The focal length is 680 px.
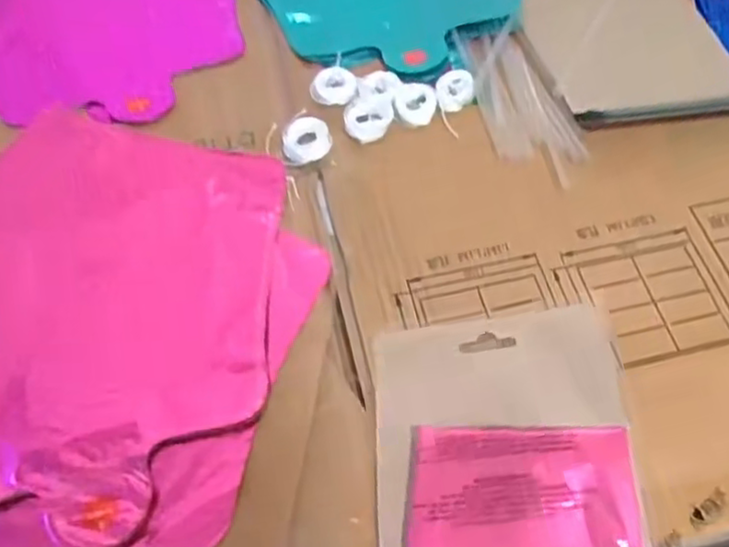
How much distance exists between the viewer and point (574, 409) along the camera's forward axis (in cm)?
30.6

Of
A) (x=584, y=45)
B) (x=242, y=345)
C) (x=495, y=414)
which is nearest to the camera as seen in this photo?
(x=495, y=414)

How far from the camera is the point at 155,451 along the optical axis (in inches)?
12.56

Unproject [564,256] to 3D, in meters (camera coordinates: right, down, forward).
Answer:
(0.111, -0.009, 0.374)

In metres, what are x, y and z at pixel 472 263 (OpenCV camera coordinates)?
(0.060, -0.005, 0.376)

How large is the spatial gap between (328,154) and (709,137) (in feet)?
0.771

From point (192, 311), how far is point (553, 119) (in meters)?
0.244

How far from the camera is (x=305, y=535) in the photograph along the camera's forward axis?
30.1 cm

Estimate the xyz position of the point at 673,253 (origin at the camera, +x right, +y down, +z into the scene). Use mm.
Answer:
(171, -11, 371)

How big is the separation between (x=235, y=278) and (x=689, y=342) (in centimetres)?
24.1

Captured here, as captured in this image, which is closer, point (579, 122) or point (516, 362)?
point (516, 362)

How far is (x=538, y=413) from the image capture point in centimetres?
31.1

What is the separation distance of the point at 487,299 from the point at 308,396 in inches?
4.20

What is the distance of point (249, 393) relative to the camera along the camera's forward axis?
1.101 feet

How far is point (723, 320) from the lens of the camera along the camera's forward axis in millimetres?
348

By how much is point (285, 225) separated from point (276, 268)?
0.029 metres

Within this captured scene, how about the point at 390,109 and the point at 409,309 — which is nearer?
the point at 409,309

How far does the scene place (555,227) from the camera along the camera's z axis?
384mm

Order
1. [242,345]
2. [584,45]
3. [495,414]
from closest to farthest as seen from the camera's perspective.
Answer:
[495,414]
[242,345]
[584,45]

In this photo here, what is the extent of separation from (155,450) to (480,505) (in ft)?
0.489

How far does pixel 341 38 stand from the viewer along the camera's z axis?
47.4 cm

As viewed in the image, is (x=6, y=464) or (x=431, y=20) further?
(x=431, y=20)

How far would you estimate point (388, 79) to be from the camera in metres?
0.443
